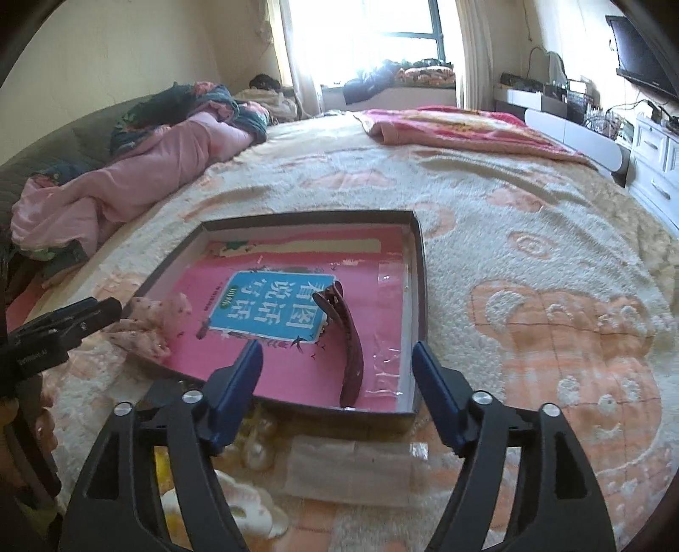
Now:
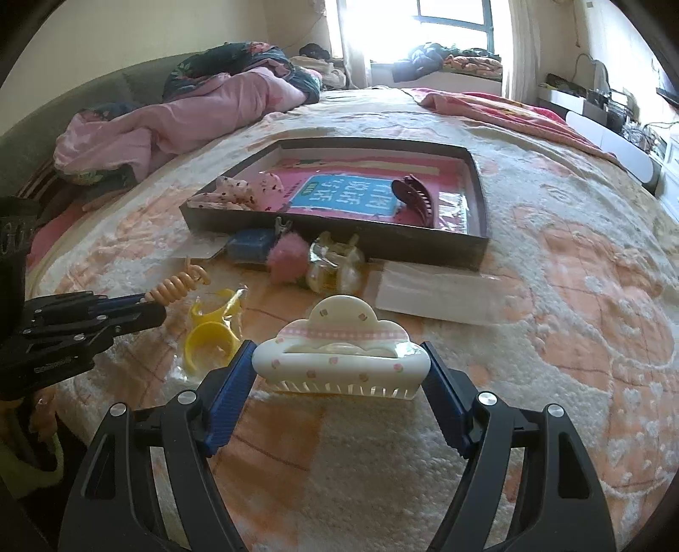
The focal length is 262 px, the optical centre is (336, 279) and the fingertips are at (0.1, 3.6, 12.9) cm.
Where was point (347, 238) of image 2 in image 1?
[250, 411]
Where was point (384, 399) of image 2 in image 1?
out of view
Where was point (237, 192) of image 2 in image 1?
[149, 315]
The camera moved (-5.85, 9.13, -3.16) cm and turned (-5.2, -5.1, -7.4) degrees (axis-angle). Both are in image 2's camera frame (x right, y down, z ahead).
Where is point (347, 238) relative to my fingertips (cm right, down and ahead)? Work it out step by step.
Match in image 1: (250, 411)
Lens distortion: too large to triangulate
Depth by eye ≈ 19.3 cm
Right of the camera = (x - centre x) * depth / focal length = (347 - 336) * 19.3 / 262 = 0.8 cm
Down from the camera = (y - centre y) * depth / focal length = (238 - 279) * 19.3 / 262 = -3.0 cm
Offset = (right, down, depth) - fingertips = (0.8, -3.0, 19.3) - (0.1, 3.6, 12.9) = (0.7, -6.6, 6.4) cm
Is that point where the fingertips would close? no
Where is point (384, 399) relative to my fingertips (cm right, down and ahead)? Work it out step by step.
Match in image 1: out of view, so can't triangulate
Depth by eye ≈ 11.6 cm
Right of the camera ≈ 2.3 cm
Down from the camera ≈ 5.8 cm
Offset = (right, down, depth) - fingertips = (2.3, 5.8, 11.6) - (0.1, 3.6, 12.9) = (2.2, 2.2, -1.3) cm
Is that point where the fingertips would close? maybe
